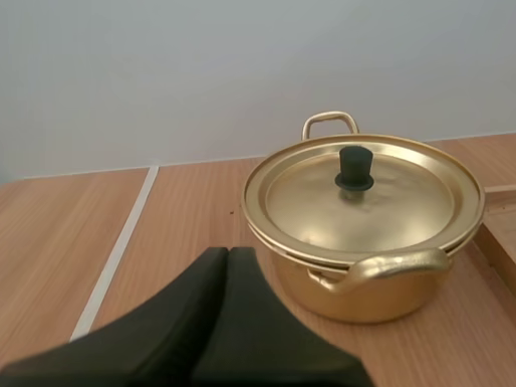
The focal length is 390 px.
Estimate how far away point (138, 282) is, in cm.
32.2
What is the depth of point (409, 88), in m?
0.46
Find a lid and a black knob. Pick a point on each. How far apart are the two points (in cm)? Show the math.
Lid: at (317, 204), depth ≈ 27.2 cm
Black knob: at (355, 179), depth ≈ 27.5 cm
Offset in the image plane ≈ 3.2 cm
Depth offset = 27.5 - 27.2 = 0.3 cm
Distance = √(offset in the image plane² + depth offset²) = √(3.2² + 0.3²) = 3.2 cm
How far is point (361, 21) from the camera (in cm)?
42.5
